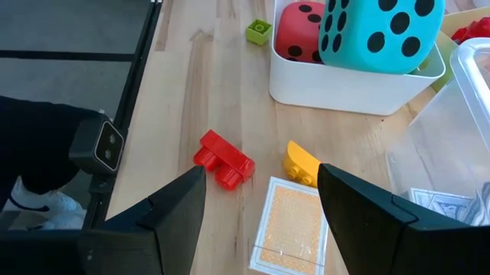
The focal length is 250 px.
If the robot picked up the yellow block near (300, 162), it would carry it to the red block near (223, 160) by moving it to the left in the frame.
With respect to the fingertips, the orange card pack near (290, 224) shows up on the right side of the frame.
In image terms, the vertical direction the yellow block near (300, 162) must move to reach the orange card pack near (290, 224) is down.
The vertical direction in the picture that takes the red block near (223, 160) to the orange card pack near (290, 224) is down.
